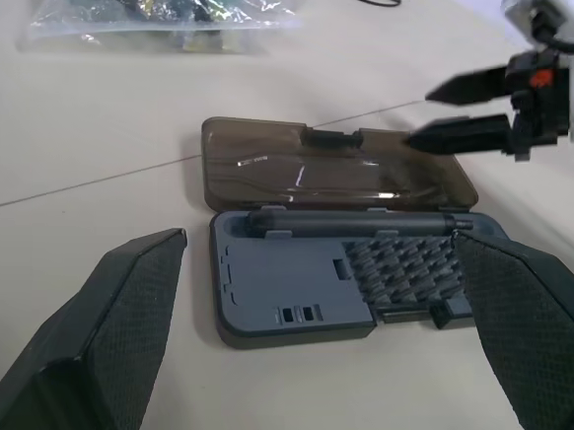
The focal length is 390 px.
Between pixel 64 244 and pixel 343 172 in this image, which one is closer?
pixel 64 244

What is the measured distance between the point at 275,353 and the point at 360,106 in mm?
260

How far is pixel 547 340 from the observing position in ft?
0.22

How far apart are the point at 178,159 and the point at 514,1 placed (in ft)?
0.76

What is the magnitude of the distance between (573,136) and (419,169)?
0.10 m

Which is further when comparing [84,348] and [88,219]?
[88,219]

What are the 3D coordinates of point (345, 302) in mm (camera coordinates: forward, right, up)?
(199, 30, -45)

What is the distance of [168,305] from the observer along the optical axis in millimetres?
88

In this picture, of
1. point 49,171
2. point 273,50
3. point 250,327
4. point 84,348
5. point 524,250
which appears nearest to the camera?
point 84,348

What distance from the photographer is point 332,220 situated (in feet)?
0.74

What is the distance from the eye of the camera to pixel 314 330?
185 millimetres

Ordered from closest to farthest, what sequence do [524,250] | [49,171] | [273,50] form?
[524,250] → [49,171] → [273,50]

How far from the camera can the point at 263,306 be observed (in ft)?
0.61

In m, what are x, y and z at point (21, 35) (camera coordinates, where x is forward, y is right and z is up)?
(0.324, -0.227, 0.153)

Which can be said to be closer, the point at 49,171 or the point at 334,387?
the point at 334,387

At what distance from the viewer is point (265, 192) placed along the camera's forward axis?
244 millimetres

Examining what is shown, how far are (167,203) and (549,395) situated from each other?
0.20 m

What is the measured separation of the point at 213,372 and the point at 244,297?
36 millimetres

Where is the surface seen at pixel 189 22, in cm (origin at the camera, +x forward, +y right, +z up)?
(34.8, -8.8, 17.6)

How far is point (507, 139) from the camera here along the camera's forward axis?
0.26 metres

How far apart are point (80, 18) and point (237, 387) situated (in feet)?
1.04

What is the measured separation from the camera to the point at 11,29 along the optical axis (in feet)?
1.08

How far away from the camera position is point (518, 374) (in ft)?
0.24
